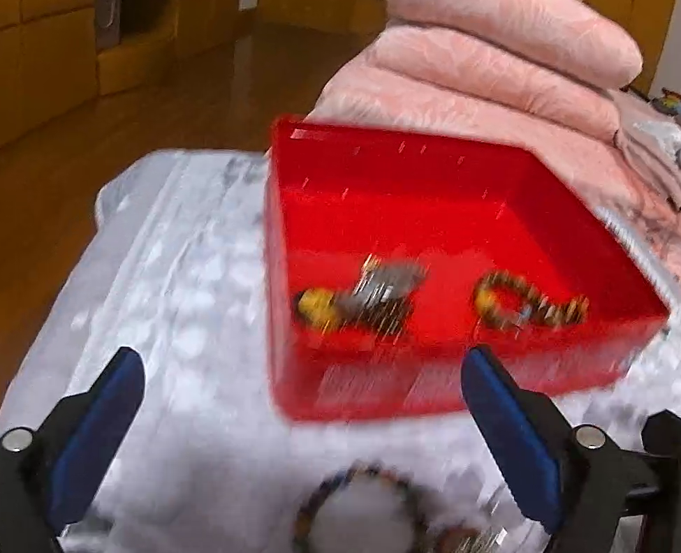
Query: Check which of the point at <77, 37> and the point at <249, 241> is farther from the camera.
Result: The point at <77, 37>.
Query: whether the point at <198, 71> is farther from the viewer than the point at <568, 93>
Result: Yes.
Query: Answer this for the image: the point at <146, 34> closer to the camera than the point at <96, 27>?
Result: No.
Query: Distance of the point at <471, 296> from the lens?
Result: About 1.0 feet.
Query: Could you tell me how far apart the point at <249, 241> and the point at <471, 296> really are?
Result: About 0.5 feet.
